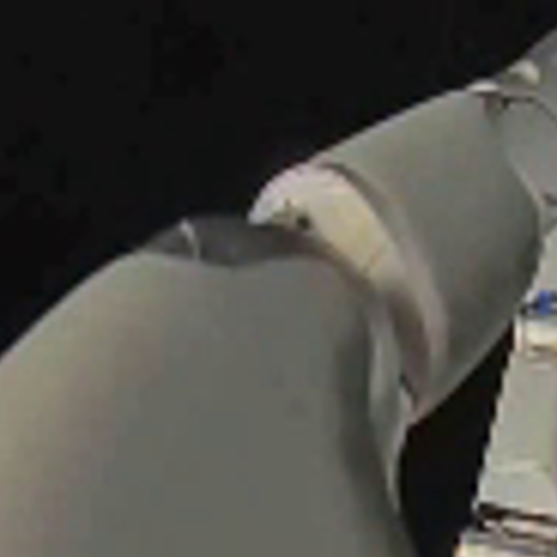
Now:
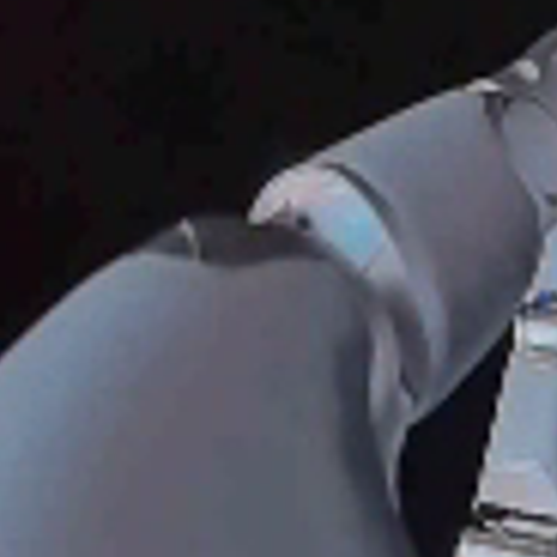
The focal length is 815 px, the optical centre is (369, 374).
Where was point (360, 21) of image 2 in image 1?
out of view
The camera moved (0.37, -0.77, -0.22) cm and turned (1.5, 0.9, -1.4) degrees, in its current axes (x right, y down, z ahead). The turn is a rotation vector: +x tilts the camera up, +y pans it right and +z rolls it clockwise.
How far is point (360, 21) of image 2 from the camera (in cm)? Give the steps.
Same point in image 1: out of view, so can't triangulate
Depth ≈ 65.9 cm
